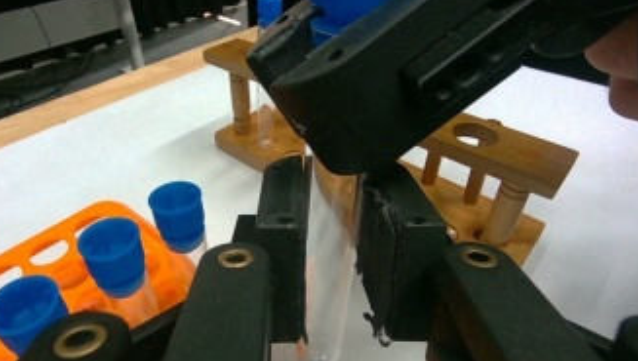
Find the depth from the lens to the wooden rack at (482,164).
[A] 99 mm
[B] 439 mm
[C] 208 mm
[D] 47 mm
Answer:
C
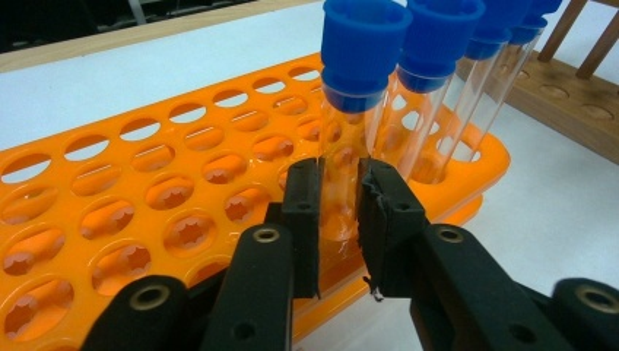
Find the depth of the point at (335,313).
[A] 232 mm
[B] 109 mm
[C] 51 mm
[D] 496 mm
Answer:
B
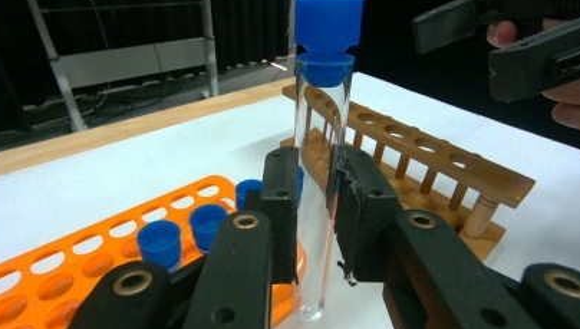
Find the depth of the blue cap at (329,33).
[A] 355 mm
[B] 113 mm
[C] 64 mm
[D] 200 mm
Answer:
C
